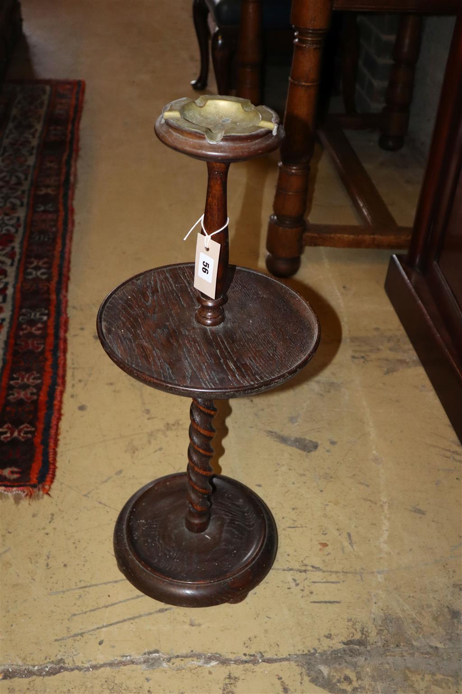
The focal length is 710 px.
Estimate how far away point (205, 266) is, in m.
1.156
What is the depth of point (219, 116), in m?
1.042
